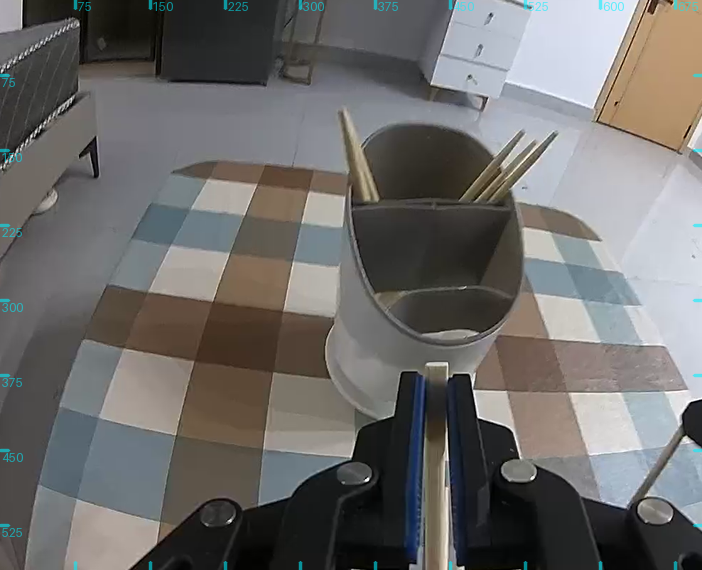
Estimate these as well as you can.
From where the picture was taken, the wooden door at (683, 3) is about 1.65 m away.
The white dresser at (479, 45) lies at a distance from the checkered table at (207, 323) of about 1.76 m.
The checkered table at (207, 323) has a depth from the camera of 0.34 m.
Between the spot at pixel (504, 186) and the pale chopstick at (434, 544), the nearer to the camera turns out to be the pale chopstick at (434, 544).
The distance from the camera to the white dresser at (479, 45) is 1.60 m.
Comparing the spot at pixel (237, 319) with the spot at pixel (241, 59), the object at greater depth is the spot at pixel (241, 59).
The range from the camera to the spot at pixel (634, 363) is 0.37 m.
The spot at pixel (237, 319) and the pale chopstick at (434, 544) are 0.28 m apart.
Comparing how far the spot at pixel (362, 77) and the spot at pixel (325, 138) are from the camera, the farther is the spot at pixel (362, 77).
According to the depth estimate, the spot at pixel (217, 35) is 1.48 m from the camera.
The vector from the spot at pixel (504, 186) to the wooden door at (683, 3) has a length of 2.83 m.
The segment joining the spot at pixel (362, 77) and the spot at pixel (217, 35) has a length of 0.74 m.
